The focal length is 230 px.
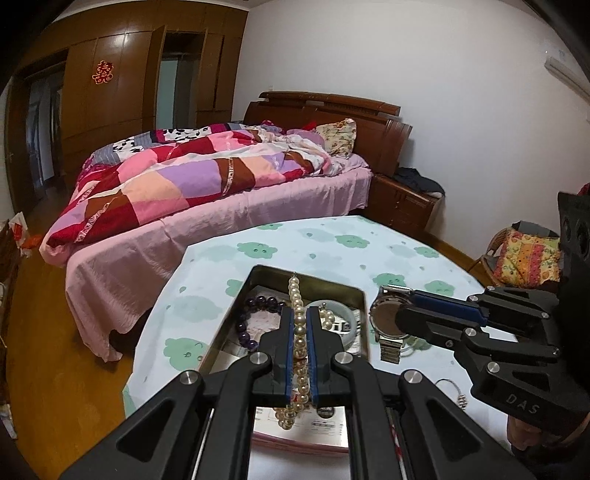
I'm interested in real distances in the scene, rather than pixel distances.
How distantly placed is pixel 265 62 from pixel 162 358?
3.33m

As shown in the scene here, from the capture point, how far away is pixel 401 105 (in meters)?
1.49

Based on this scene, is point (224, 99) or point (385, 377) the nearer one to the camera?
point (385, 377)

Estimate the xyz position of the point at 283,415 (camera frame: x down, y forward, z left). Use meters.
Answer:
(0.098, 0.113, 0.009)

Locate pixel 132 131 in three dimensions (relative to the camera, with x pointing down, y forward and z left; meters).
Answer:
(-1.569, 1.995, 2.107)

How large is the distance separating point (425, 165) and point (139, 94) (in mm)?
3301

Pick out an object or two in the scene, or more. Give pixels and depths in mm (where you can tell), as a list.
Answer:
- purple bead bracelet (245,332)
- bed (221,192): 869 mm
- pearl necklace (299,332)
- silver wristwatch (387,321): 135 mm
- small key ring (452,390)
- open pink tin box (363,325): 247 mm

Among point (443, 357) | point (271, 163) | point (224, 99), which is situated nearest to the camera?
point (443, 357)

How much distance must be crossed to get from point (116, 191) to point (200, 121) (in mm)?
2646

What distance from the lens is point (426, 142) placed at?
1.50 meters

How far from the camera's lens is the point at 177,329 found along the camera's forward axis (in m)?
0.23

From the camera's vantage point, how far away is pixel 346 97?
1671 mm

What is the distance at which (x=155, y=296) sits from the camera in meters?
0.71

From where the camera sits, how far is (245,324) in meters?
0.26

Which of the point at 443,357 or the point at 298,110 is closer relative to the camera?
the point at 443,357

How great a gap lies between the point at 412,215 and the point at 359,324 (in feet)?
4.83

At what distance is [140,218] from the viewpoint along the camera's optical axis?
2.060ft

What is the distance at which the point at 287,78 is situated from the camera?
2113 mm
